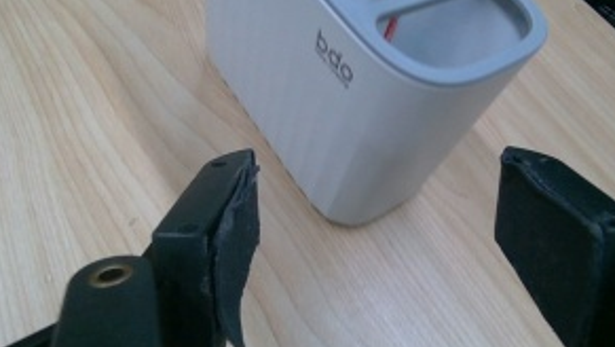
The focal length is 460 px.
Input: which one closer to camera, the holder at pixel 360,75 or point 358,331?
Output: The holder at pixel 360,75 is closer.
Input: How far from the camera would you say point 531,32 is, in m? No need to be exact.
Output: That's 0.15 m.
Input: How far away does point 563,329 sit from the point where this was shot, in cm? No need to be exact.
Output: Close to 8 cm.
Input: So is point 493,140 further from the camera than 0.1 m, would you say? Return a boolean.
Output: True
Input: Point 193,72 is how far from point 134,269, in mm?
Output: My estimate is 208 mm.
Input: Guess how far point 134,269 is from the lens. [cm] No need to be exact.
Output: It's 7 cm away.
